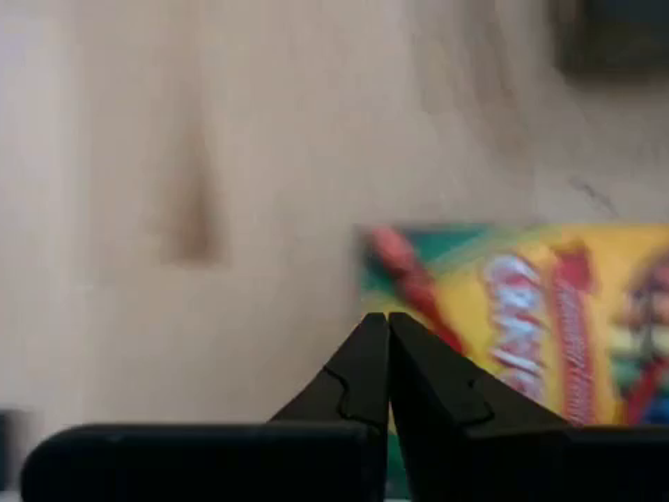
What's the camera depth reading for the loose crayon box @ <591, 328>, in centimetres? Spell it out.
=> Twelve centimetres
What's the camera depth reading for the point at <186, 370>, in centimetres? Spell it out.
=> Fourteen centimetres
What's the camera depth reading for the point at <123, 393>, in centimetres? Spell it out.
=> Fifteen centimetres
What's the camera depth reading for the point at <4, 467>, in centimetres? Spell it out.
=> Fourteen centimetres
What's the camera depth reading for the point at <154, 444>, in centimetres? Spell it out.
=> Three centimetres
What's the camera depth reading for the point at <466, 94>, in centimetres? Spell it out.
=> Fourteen centimetres
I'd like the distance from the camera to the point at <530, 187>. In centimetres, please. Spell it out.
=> Thirteen centimetres
